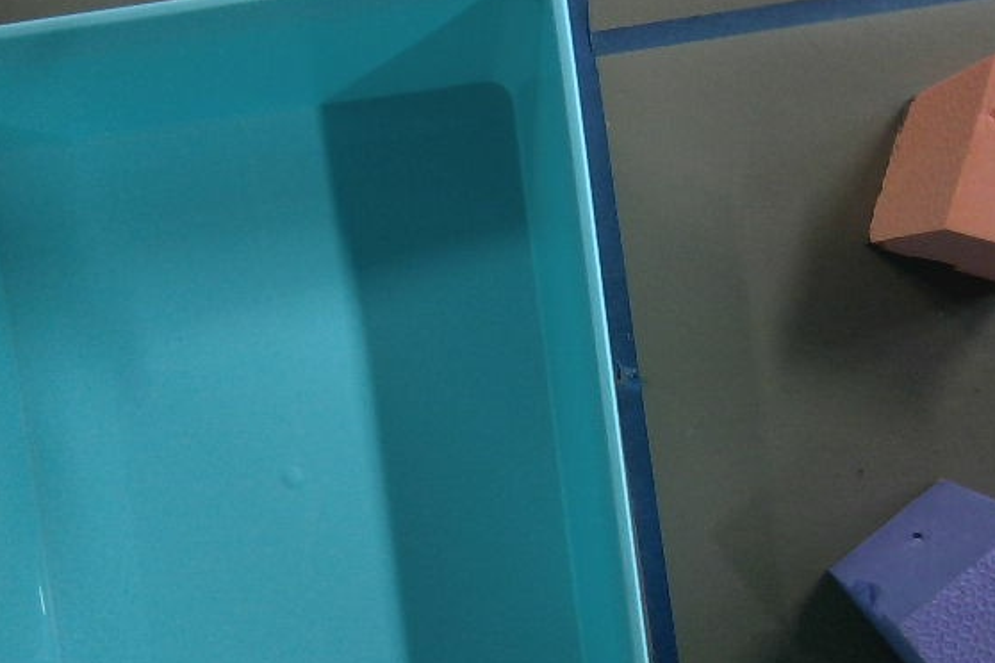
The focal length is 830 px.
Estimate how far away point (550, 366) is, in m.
0.340
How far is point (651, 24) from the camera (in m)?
0.336
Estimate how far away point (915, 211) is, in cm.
30.3
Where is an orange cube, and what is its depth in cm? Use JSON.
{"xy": [949, 200], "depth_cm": 28.1}
